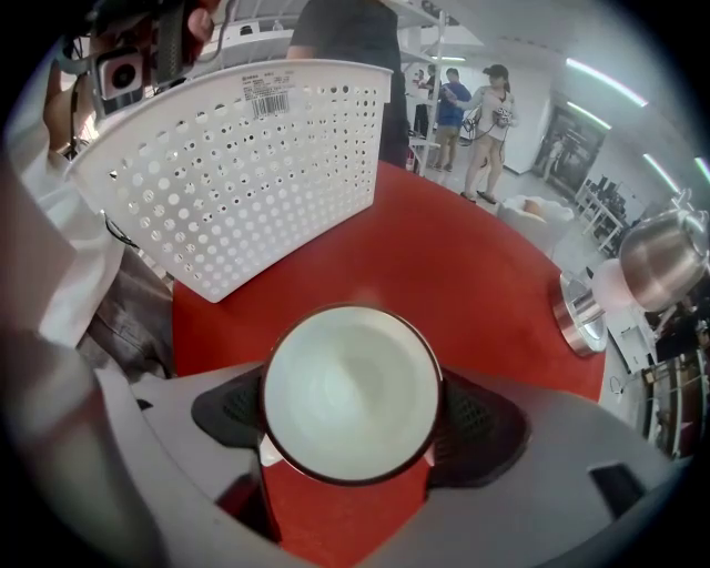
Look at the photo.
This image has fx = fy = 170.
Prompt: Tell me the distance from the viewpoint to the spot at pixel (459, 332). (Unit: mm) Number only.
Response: 167

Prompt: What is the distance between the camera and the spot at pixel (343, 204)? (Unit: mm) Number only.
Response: 243

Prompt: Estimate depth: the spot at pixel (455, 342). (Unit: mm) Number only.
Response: 161

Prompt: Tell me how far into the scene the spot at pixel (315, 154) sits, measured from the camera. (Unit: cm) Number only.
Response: 16

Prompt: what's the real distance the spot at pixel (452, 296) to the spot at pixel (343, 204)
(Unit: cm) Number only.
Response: 20

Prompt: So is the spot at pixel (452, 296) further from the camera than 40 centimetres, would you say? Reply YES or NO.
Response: NO

